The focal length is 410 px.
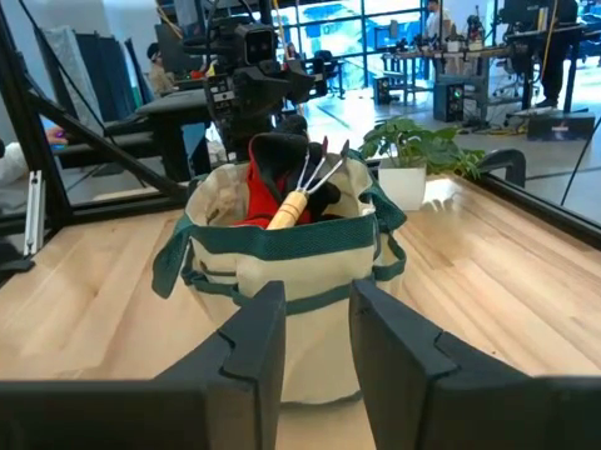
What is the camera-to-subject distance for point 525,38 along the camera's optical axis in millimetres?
3978

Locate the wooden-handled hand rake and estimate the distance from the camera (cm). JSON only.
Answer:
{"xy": [299, 198], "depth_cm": 32.8}

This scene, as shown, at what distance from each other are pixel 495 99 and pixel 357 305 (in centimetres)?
511.0

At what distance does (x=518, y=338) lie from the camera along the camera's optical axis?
1.122ft

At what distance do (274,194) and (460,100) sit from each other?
16.327ft

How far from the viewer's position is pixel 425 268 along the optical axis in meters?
0.46

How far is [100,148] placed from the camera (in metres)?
0.68

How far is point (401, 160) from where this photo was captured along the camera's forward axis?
0.60 meters

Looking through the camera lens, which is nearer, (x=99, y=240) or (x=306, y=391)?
(x=306, y=391)

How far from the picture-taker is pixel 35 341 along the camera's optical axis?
0.41 metres

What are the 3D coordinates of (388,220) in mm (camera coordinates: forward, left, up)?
(261, -56, 3)

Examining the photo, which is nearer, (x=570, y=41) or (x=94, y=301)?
(x=94, y=301)

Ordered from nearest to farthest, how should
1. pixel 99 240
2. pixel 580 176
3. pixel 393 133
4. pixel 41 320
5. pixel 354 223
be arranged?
pixel 354 223, pixel 41 320, pixel 393 133, pixel 99 240, pixel 580 176

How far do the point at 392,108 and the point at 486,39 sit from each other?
1215mm

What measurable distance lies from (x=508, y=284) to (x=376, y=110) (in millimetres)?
4868

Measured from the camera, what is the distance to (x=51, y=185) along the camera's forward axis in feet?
2.28

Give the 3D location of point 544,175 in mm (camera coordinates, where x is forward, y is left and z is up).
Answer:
(3074, -1801, 365)

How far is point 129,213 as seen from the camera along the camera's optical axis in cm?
73.4
